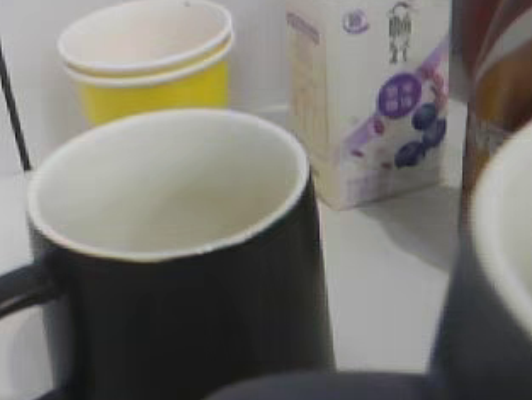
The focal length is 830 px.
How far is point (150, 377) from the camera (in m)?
0.220
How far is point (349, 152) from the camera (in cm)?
35.5
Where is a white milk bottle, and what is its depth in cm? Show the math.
Pixel: (371, 43)
Edges: (288, 45), (449, 45)
Apparent span = 449 - 288 = 161 px
Real span ≈ 6.5 cm
Distance = focal length × real span / apparent span = 830 × 6.5 / 161 = 33.5 cm
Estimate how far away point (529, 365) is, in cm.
6.7
